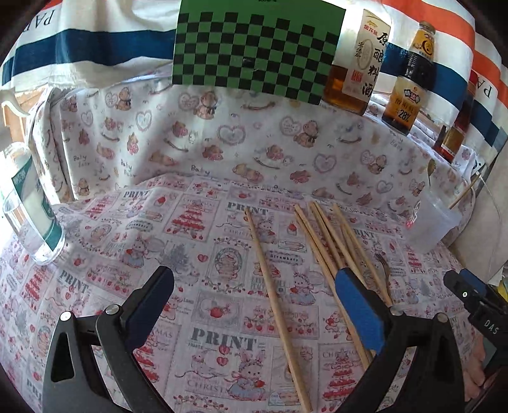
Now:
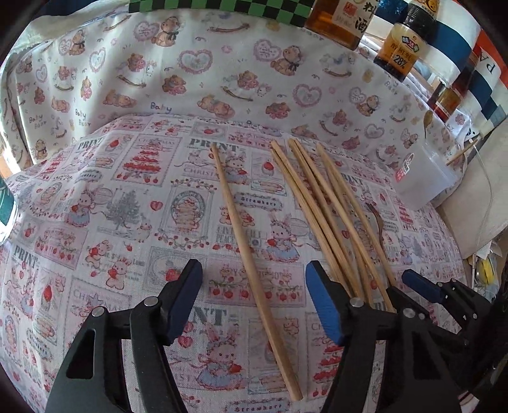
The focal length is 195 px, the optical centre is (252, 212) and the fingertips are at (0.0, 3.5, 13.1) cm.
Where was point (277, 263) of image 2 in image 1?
[297, 306]
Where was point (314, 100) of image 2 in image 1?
[331, 167]
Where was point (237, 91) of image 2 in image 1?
[266, 161]
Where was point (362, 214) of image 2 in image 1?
[371, 264]
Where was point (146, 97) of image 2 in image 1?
[188, 160]
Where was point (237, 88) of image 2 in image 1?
[266, 159]
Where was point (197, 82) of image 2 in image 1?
[233, 152]
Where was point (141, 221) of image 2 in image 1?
[190, 269]
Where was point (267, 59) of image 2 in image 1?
[291, 134]
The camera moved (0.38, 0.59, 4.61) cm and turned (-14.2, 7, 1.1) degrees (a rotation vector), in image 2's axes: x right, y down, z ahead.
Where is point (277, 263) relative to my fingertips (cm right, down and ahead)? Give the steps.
Match in image 1: (297, 306)
Lens distortion: too large to triangulate
Depth by eye ≈ 14.5 cm
Right of the camera = (x - centre x) × depth / focal length = (277 - 252) × 14.5 / 195 = 1.9 cm
Down from the camera = (y - centre y) × depth / focal length = (263 - 212) × 14.5 / 195 = 3.8 cm
From the fingertips = (right, down, depth) - fingertips = (1.9, 3.8, 14.5) - (0.0, 3.5, 13.1) = (1.9, 0.3, 1.4) cm
Between the fingers? maybe
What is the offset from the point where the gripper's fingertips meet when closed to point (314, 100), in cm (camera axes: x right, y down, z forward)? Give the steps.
Match in image 1: (331, 167)
Lens distortion: too large to triangulate
Depth by eye ≈ 20.4 cm
Right of the camera ≈ 7.6 cm
Down from the camera ≈ -13.7 cm
From the fingertips = (right, down, depth) - fingertips = (7.6, -13.7, 20.4) - (0.0, 3.5, 13.1) = (7.6, -17.2, 7.3) cm
Between the fingers? no
